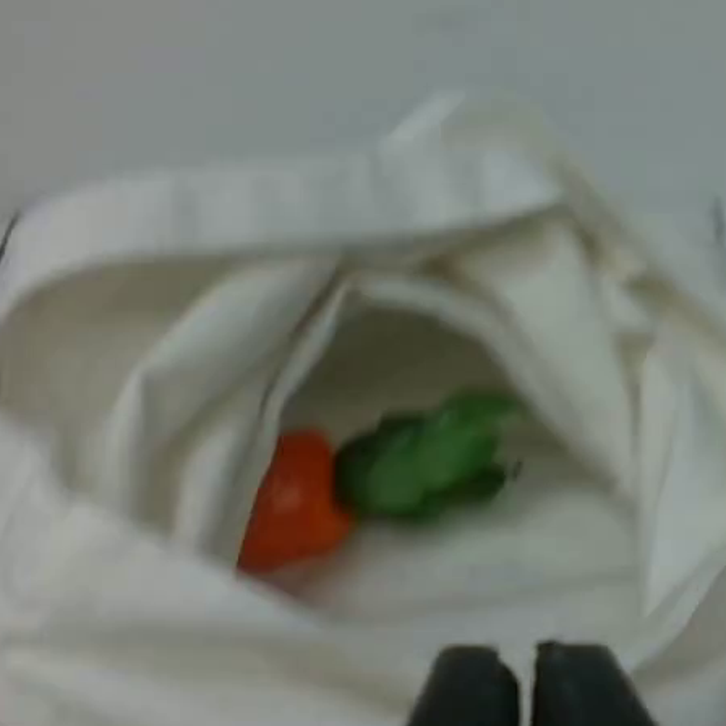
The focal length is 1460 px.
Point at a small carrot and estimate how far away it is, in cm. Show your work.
Location: (297, 499)
Edge pixels: (287, 567), (327, 439)
Apparent size = √((327 - 287)² + (567 - 439)²) = 134 px
Real size ≈ 3.7 cm
Distance from the camera = focal length · real size / apparent size = 1460 · 3.7 / 134 = 40.3 cm
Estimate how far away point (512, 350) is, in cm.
39.0
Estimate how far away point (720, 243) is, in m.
0.57
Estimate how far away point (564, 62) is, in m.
0.56
